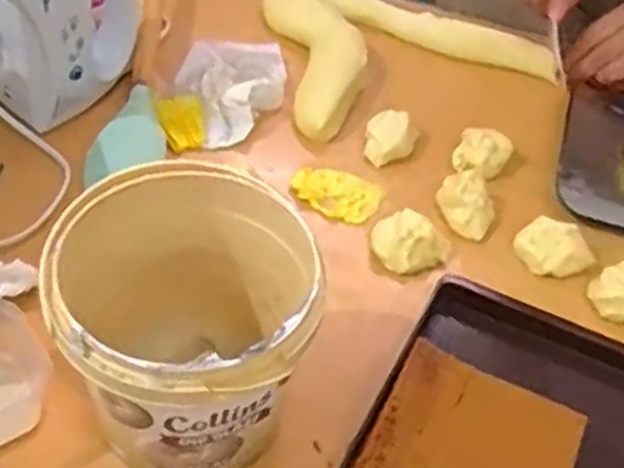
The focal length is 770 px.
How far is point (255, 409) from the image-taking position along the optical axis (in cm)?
37.0

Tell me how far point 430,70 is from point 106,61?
29.7cm

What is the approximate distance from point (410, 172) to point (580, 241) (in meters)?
0.136

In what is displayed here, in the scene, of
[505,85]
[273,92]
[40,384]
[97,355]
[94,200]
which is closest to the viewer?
[97,355]

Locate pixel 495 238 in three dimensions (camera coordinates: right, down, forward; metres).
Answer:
(0.134, 0.004, 0.571)

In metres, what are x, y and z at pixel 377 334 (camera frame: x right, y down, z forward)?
(0.042, 0.065, 0.501)

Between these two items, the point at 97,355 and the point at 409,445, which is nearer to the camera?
the point at 97,355

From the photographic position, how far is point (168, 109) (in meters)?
0.620

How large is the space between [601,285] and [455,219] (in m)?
0.107

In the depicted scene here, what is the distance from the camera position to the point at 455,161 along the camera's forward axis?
61.4cm

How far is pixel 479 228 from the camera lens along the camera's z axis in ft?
1.841

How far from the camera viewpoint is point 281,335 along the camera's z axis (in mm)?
336

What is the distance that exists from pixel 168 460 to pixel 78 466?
0.063 metres

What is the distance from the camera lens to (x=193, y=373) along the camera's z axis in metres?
0.320

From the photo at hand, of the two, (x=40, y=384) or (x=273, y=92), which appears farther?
(x=273, y=92)

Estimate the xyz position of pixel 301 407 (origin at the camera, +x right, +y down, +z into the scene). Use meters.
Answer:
(-0.006, 0.101, 0.449)

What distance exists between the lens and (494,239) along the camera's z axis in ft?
1.871

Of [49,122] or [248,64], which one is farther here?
[248,64]

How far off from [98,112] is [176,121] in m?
0.071

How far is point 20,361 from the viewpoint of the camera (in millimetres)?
450

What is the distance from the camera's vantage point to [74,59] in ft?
1.895

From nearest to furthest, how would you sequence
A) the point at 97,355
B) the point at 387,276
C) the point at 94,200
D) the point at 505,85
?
the point at 97,355, the point at 94,200, the point at 387,276, the point at 505,85

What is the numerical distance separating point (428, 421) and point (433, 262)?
0.158 meters
